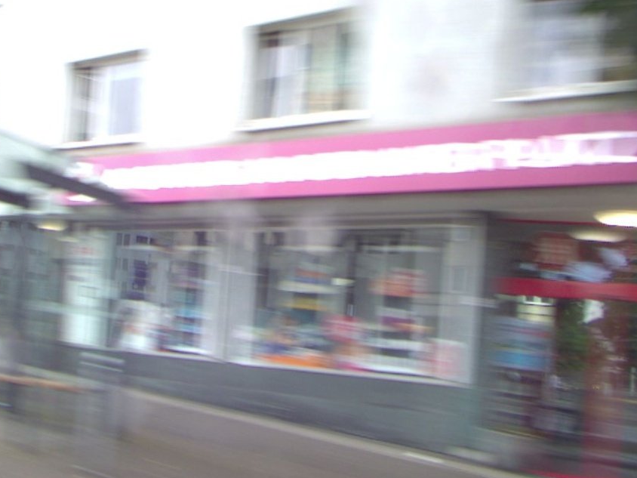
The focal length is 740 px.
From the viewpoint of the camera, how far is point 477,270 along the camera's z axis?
957 cm

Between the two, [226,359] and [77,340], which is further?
[77,340]

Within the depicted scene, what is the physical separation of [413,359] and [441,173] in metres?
2.52

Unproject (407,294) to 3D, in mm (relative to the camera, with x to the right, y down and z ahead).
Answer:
(1124, 725, 10219)

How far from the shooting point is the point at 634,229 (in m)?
10.6

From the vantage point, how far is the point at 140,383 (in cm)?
1134

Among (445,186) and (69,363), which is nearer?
(445,186)

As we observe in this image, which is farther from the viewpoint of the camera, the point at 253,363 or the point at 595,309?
the point at 595,309

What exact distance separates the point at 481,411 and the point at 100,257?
6.35 m

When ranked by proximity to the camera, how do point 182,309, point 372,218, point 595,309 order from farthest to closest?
1. point 595,309
2. point 182,309
3. point 372,218

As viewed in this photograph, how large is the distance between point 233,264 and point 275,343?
50.4 inches

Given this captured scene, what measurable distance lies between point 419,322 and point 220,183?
318 centimetres

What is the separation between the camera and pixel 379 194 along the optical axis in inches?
368

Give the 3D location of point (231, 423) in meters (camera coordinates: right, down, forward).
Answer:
(-1.07, 2.21, 9.14)

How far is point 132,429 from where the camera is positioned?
7.70 meters

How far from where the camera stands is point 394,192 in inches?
367

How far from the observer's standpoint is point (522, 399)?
32.8 ft

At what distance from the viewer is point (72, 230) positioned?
488 inches

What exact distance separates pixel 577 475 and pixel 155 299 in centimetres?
641

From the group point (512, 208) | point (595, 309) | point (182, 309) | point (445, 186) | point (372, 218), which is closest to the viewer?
point (445, 186)

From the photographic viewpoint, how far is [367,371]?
390 inches

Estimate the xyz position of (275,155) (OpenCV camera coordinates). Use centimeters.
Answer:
(-59, -103, 985)

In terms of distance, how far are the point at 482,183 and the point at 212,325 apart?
4.50m
